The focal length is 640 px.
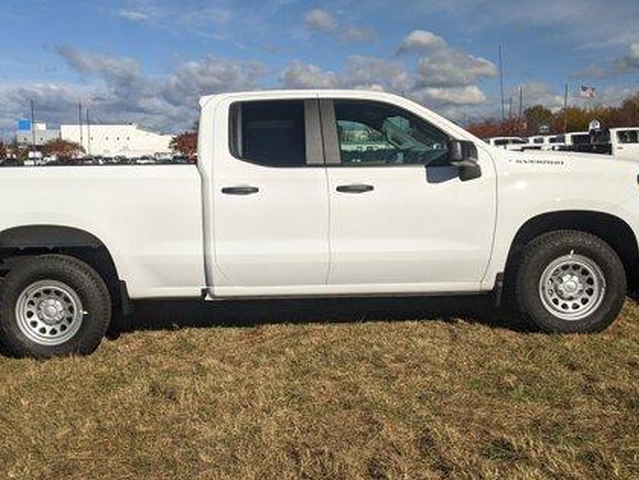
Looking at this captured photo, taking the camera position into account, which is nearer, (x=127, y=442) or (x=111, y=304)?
(x=127, y=442)

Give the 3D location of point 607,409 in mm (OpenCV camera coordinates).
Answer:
(1682, 996, 3928)

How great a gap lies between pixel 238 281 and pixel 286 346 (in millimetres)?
686

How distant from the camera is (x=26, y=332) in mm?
4745

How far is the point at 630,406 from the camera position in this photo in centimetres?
397

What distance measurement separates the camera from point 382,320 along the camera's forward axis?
5866 mm

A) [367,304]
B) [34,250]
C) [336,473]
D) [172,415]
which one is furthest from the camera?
[367,304]

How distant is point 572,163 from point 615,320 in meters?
1.44

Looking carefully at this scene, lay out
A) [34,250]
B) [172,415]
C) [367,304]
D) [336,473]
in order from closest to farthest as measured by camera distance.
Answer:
[336,473], [172,415], [34,250], [367,304]

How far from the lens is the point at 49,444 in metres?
3.44

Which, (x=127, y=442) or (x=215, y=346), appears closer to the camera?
(x=127, y=442)

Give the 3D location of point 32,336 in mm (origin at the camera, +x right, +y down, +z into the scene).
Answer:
(-2222, 742, 4764)

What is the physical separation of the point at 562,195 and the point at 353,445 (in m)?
2.81

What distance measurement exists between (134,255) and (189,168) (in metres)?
0.78

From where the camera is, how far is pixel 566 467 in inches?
127

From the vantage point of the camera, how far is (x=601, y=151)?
22661 mm

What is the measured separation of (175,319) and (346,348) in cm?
187

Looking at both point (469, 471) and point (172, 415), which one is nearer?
point (469, 471)

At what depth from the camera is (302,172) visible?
16.1 ft

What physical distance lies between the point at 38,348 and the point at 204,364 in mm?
1305

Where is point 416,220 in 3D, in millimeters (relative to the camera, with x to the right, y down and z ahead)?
(732, -149, 5036)

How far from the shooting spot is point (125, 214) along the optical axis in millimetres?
4726

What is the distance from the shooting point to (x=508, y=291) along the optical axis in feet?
17.7
